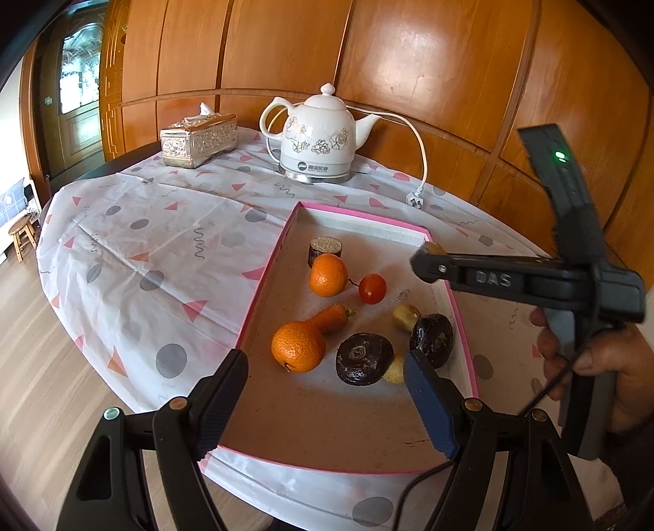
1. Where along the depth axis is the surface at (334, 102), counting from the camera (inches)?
14.9 in
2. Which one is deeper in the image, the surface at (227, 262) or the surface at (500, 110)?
the surface at (500, 110)
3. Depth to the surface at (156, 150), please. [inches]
21.0 in
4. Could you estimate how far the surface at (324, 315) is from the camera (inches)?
8.2 in
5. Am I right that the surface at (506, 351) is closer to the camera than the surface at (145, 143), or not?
yes
